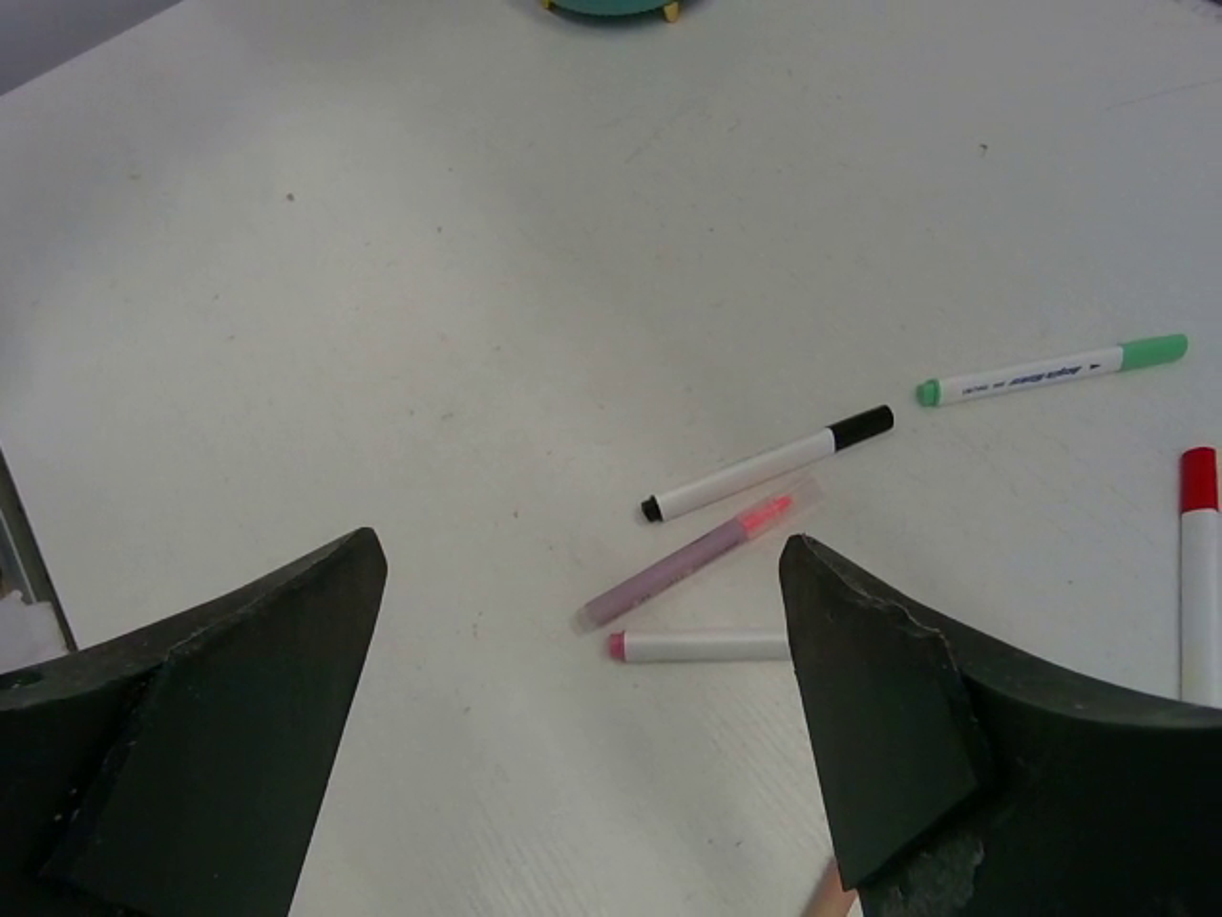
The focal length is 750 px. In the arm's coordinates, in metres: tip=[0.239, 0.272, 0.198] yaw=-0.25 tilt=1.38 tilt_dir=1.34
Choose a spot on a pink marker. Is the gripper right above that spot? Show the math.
Pink marker: at (770, 511)
Spot straight below the gripper: (645, 715)
Offset right in the image ≈ 0.057 m
Offset up in the image ≈ 0.085 m
Image right, in the arm's axes = (cos(yaw), sin(yaw)) = (cos(-0.25), sin(-0.25)) = (0.969, -0.247)
Image up, in the arm's axes = (-sin(yaw), cos(yaw)) = (0.247, 0.969)
Move = offset right * image right + offset up * image up = 0.057 * (0.969, -0.247) + 0.085 * (0.247, 0.969) = (0.076, 0.068) m
Target = tip + move = (0.239, 0.272) + (0.076, 0.068) = (0.315, 0.340) m
Distance to move = sqrt(0.076^2 + 0.068^2) = 0.102 m
Lined up (within 0.02 m)? 0.102 >= 0.02, so no
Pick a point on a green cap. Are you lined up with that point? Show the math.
Green cap: at (1152, 352)
Spot straight below the gripper: (645, 715)
Offset right in the image ≈ 0.238 m
Offset up in the image ≈ 0.155 m
Image right, in the arm's axes = (cos(yaw), sin(yaw)) = (cos(-0.25), sin(-0.25)) = (0.969, -0.247)
Image up, in the arm's axes = (-sin(yaw), cos(yaw)) = (0.247, 0.969)
Move = offset right * image right + offset up * image up = 0.238 * (0.969, -0.247) + 0.155 * (0.247, 0.969) = (0.269, 0.091) m
Target = tip + move = (0.239, 0.272) + (0.269, 0.091) = (0.508, 0.363) m
Distance to move = sqrt(0.269^2 + 0.091^2) = 0.284 m
Lined up (within 0.02 m)? 0.284 >= 0.02, so no
